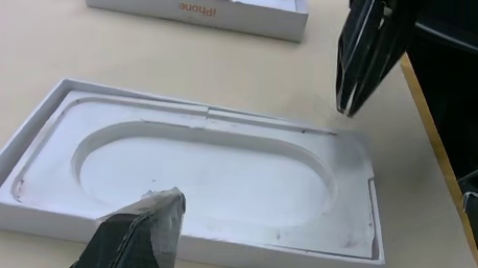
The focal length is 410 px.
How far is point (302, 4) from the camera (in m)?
0.377
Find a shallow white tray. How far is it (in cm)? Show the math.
Pixel: (278, 192)
Edge pixels: (5, 149), (376, 211)
Apparent span = sqrt((376 - 5)^2 + (211 - 149)^2) = 376 px
Physical span ≈ 18.2 cm
Distance from the camera = focal length * physical span / apparent span = 410 * 18.2 / 376 = 19.8 cm
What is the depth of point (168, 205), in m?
0.092
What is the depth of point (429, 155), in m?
0.282
